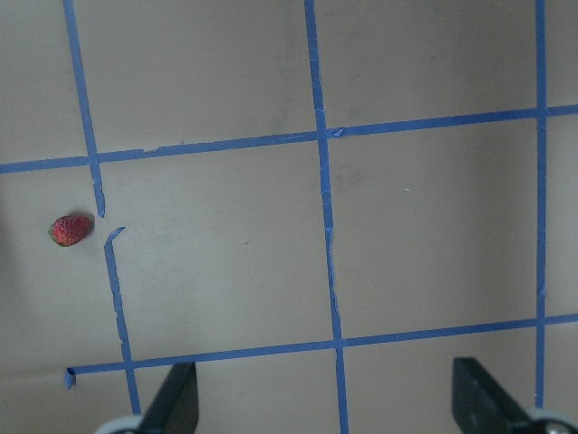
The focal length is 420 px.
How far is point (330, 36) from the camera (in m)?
0.429
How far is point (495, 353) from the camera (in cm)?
49.2
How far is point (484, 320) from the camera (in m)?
0.485
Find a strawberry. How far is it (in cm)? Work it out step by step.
Pixel: (69, 230)
Endpoints: (56, 242), (83, 215)
Span in pixels = sqrt((83 - 56)^2 + (242 - 215)^2) = 38 px
Real span ≈ 4.0 cm
Distance = focal length * real span / span in pixels = 420 * 4.0 / 38 = 44.2 cm
